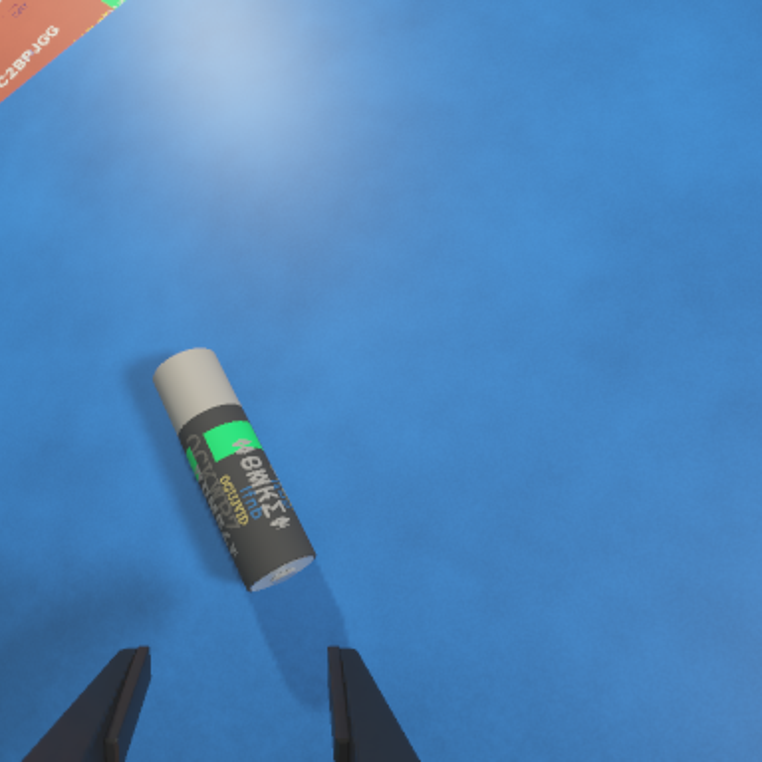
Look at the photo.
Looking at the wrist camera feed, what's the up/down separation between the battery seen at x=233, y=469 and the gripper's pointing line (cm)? 1.8 up
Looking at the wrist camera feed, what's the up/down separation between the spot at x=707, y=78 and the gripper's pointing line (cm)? 12.8 up
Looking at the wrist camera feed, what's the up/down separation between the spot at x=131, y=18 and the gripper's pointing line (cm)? 16.9 up
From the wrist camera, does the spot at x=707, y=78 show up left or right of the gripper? right
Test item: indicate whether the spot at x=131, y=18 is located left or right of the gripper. left
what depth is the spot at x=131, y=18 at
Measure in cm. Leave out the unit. 28.2
